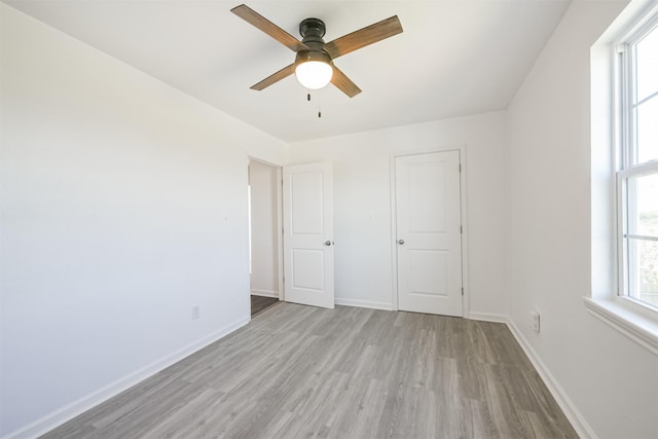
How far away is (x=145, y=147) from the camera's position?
6.72ft

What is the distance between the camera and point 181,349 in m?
2.27

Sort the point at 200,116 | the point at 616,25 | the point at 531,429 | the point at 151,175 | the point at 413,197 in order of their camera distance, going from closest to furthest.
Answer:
the point at 616,25
the point at 531,429
the point at 151,175
the point at 200,116
the point at 413,197

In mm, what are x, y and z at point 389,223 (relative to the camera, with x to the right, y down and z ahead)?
(806, 55, 3383)

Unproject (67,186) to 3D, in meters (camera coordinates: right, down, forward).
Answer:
(-1.67, -0.21, 1.61)

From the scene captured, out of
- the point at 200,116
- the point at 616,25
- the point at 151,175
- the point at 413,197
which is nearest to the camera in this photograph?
the point at 616,25

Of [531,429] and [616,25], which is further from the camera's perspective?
[531,429]

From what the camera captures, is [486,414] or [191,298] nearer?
[486,414]

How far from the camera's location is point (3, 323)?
53.2 inches

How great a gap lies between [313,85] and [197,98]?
1.58 meters

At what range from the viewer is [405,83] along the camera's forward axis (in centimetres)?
225

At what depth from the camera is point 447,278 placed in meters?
3.12

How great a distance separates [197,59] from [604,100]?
8.18ft

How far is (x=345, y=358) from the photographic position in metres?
2.23

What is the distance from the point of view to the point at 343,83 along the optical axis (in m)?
1.74

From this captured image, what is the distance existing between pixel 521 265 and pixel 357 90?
86.5 inches

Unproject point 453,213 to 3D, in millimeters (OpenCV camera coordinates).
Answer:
(1527, -75, 3086)

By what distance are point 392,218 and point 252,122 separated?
2154 mm

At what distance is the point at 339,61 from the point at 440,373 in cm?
253

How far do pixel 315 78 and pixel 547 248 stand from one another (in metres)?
1.96

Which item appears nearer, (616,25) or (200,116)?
(616,25)

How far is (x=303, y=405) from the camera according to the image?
1664 millimetres

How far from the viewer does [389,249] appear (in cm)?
339
